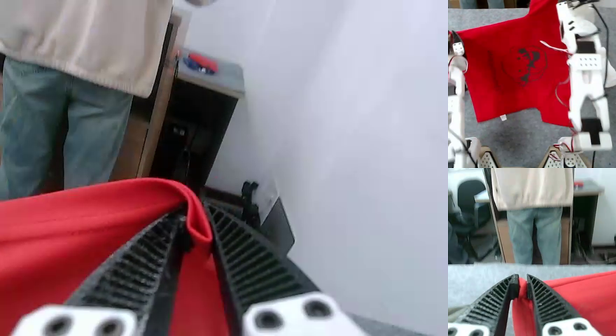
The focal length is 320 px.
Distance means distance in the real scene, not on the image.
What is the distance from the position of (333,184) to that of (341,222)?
0.143 metres

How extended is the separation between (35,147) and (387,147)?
987 mm

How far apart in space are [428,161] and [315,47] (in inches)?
32.10

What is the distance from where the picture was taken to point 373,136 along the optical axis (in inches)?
36.95

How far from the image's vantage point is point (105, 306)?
0.080 m

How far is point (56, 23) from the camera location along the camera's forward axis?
2.477ft

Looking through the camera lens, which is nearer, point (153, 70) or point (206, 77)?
point (153, 70)

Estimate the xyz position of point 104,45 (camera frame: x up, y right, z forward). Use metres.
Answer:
(0.292, -0.281, 0.778)

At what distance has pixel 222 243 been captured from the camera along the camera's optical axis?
0.104 meters

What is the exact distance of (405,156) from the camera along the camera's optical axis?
0.800m

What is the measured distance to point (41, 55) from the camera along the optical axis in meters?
0.776

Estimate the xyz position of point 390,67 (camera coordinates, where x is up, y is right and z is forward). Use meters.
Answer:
(0.283, 0.493, 0.927)

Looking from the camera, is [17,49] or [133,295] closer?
[133,295]

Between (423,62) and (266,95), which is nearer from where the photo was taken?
(423,62)

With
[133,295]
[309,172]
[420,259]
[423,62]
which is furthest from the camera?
[309,172]

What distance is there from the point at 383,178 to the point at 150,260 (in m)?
0.895

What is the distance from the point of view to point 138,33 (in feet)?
2.589

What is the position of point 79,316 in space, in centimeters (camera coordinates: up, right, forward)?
(-3.4, -3.2, 7.3)

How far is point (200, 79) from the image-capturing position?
4.204 ft

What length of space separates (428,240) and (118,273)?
76.4 cm

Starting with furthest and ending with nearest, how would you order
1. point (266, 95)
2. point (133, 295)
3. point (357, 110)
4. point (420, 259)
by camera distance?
point (266, 95) > point (357, 110) > point (420, 259) > point (133, 295)

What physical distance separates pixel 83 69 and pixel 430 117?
844mm

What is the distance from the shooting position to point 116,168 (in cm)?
111.9
